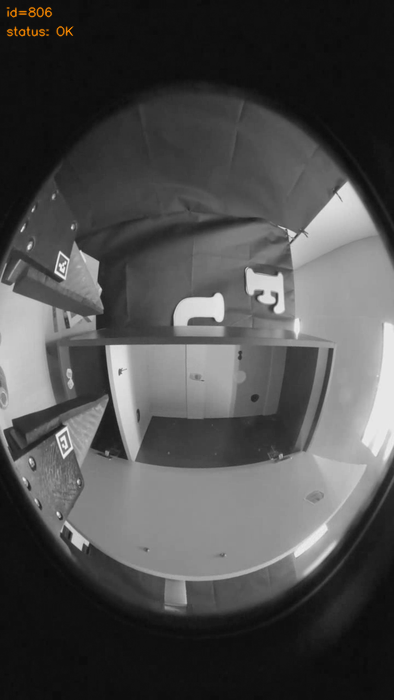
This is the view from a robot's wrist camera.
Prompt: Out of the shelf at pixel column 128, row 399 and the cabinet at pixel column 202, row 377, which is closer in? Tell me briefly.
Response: the shelf

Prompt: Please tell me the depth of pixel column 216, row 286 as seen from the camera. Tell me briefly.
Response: 20 inches or so.

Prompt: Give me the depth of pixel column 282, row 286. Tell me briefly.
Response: Approximately 20 inches.

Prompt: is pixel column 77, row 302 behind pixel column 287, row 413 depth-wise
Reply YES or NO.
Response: NO

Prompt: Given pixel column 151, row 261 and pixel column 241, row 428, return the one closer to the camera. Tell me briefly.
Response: Pixel column 241, row 428 is in front.

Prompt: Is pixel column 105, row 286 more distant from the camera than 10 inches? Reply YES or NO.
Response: YES

